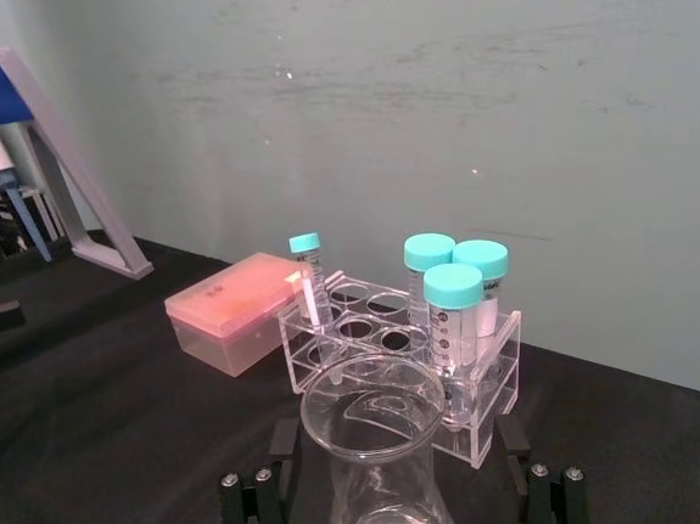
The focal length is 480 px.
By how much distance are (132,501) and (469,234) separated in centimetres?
54.9

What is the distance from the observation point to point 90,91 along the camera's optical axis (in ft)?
3.830

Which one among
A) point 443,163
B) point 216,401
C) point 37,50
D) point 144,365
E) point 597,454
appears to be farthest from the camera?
point 37,50

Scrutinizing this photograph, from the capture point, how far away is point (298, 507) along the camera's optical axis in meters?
0.299

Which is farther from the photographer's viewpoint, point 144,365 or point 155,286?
point 155,286

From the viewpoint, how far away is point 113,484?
32.7 centimetres

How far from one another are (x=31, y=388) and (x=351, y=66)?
570 mm

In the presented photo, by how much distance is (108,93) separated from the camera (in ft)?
3.675

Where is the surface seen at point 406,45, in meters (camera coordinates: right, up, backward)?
(0.077, 0.296, -0.648)

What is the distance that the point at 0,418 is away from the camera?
402mm

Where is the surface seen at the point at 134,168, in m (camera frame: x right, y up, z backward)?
(-0.534, 0.233, -1.196)

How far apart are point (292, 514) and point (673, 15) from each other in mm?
571

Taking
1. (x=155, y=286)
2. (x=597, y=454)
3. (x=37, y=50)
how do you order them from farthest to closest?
(x=37, y=50)
(x=155, y=286)
(x=597, y=454)

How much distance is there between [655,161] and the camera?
531 mm

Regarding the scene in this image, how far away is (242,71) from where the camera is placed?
84.4 centimetres

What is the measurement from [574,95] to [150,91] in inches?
33.62

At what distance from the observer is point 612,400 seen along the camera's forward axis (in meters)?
0.333

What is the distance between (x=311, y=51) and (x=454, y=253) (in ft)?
1.846

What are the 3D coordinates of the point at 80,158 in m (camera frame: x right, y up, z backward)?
(-0.310, 0.119, -0.556)

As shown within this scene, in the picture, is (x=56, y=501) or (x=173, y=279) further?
(x=173, y=279)

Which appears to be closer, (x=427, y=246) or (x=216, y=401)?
(x=427, y=246)

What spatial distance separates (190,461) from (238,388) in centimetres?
7.4

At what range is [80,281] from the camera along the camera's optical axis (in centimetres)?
61.2
